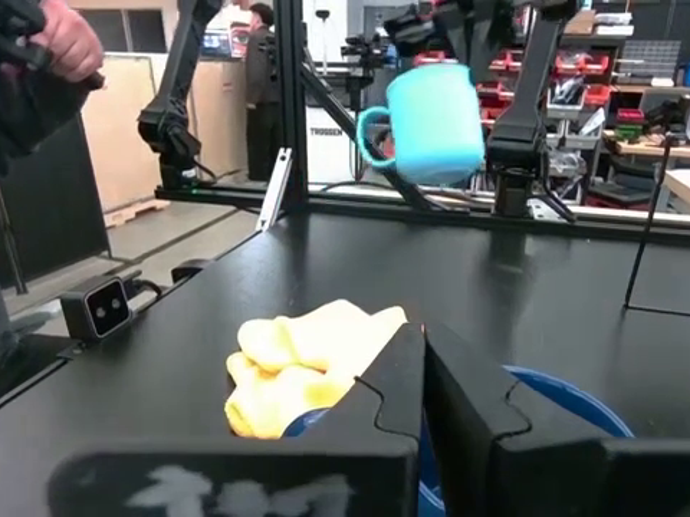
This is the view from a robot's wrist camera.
Side of the mug at 434,109 with respect to the end effector: left or right?
Options: right | left
right
Tell me the up/down offset of the mug at 434,109 relative to the end effector's line of sight in the wrist image.
Options: down by 4 cm | up by 4 cm
up by 4 cm
What is the distance between the camera and the mug at 434,109?
Options: 62 cm | 42 cm | 93 cm
42 cm
